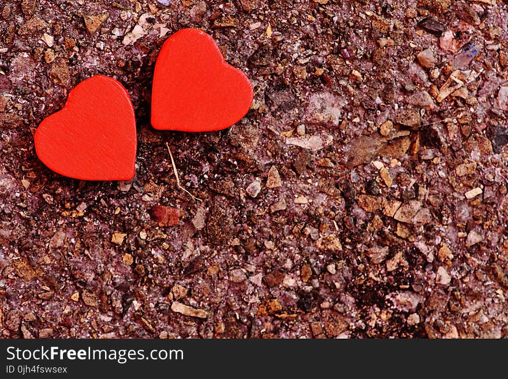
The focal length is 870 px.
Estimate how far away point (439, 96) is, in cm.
14.9
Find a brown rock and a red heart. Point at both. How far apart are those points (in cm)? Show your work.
Brown rock: at (363, 150), depth: about 14.6 cm
Red heart: at (91, 132), depth: about 13.7 cm
Difference in the image plane: about 4.4 cm
Depth difference = 14.6 - 13.7 = 0.9 cm
Total distance = sqrt(difference in the image plane^2 + depth difference^2) = sqrt(4.4^2 + 0.9^2) = 4.5 cm
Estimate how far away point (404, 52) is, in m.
0.148
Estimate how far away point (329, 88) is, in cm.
14.6
